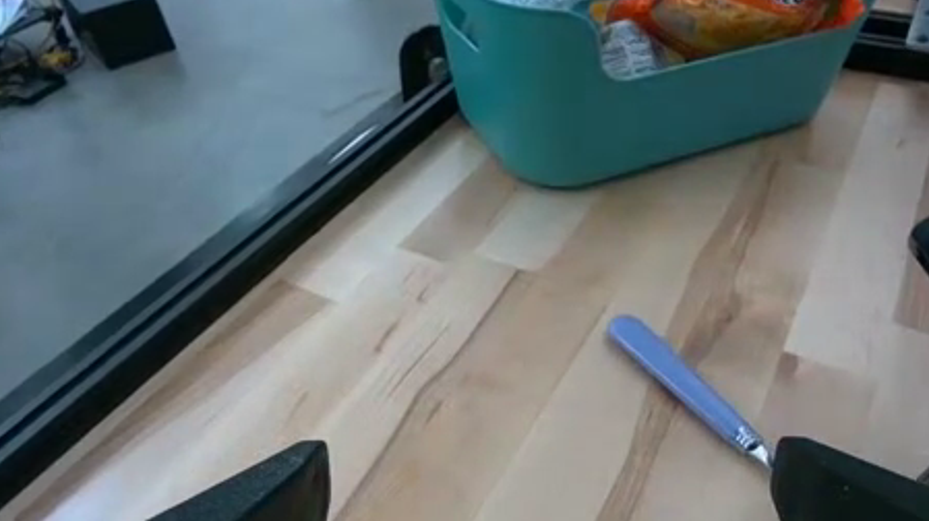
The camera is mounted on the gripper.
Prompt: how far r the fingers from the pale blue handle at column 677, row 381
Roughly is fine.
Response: 21 cm

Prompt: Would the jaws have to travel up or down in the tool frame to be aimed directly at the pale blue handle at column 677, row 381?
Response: down

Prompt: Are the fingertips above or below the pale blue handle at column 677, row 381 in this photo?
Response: below

